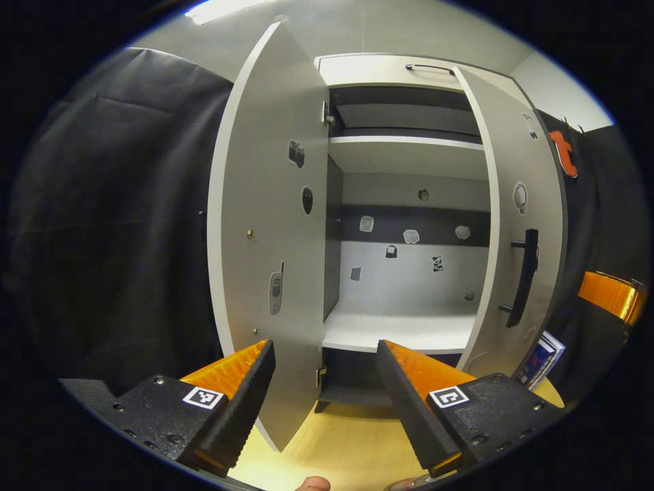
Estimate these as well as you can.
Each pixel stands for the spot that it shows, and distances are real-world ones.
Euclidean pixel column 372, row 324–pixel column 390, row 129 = 64.9 cm.
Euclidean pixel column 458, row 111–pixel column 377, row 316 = 66.4 cm.
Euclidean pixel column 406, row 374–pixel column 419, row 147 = 44.6 cm.
